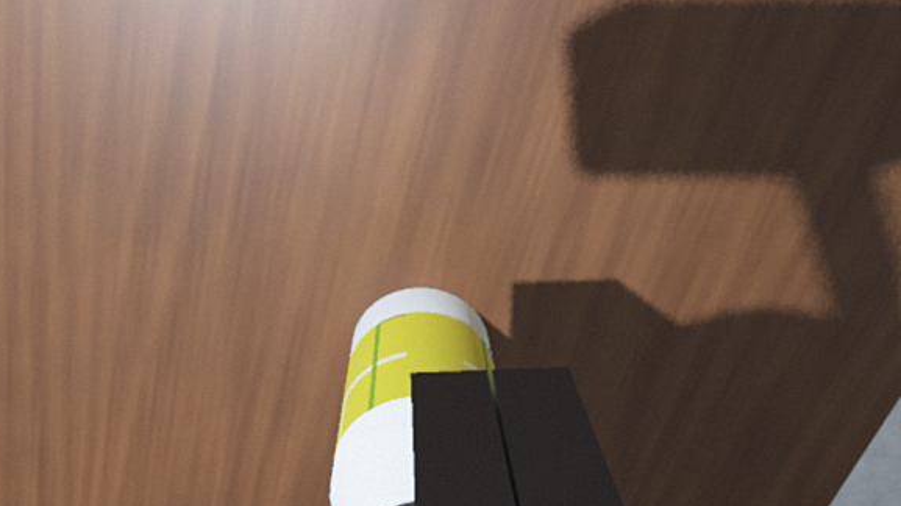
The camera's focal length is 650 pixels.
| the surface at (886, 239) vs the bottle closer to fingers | bottle |
